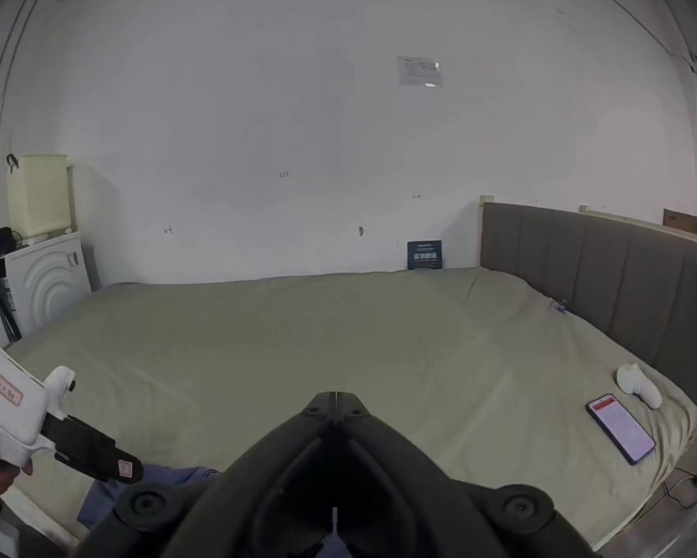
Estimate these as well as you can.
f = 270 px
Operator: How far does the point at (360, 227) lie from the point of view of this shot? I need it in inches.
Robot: 48.6
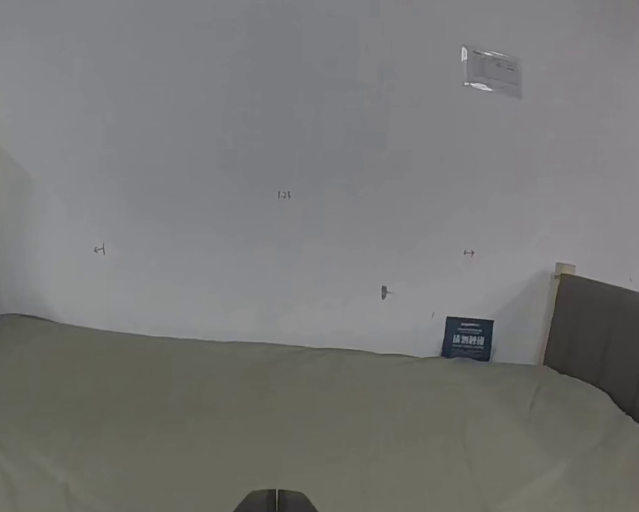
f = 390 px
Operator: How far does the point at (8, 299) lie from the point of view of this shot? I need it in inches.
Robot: 48.1
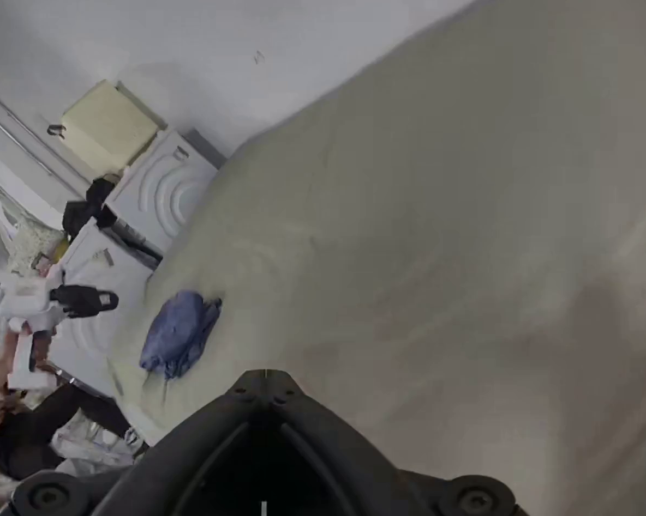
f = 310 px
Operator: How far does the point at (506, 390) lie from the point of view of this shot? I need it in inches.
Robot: 7.5
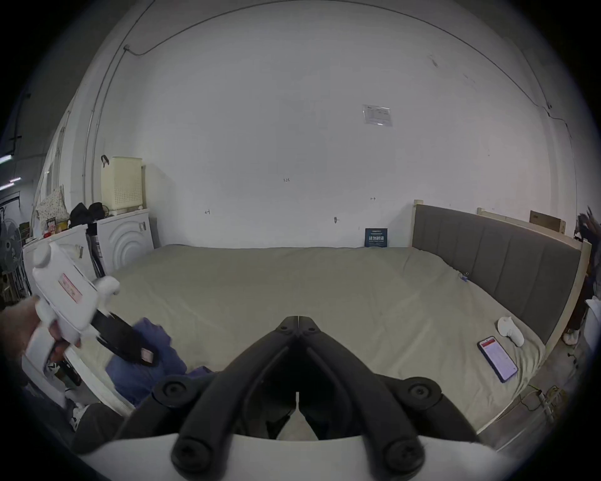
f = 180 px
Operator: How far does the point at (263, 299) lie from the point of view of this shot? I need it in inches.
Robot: 23.4
